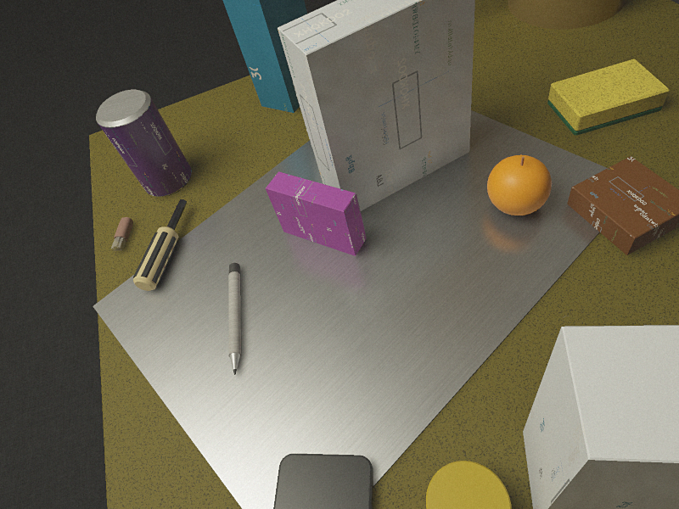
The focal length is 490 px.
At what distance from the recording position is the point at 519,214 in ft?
1.643

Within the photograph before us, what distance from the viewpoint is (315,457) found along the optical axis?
1.323 feet

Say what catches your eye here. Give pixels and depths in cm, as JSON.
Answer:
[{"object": "plug", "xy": [122, 233], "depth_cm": 59.9}, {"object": "screwdriver", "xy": [159, 253], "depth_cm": 55.1}, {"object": "sponge", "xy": [607, 97], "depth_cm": 56.4}, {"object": "box", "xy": [317, 212], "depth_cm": 49.5}]

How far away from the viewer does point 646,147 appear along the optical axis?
548 millimetres

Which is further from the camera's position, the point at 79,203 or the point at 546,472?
the point at 79,203

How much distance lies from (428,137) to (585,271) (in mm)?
209

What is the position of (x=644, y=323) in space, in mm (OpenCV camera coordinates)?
(266, 60, 431)

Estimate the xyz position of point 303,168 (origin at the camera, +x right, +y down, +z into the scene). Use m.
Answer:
(-0.046, -0.109, 0.625)

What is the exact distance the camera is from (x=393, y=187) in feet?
1.848

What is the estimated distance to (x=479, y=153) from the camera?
0.585 m

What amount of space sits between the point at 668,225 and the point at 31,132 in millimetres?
2344

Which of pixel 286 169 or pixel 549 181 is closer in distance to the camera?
pixel 549 181

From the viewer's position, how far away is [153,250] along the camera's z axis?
0.551 meters

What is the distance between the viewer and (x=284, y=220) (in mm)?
542

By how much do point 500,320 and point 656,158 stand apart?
10.58 inches

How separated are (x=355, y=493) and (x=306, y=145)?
427 mm

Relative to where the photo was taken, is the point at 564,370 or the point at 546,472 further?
the point at 546,472

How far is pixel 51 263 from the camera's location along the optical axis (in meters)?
1.604
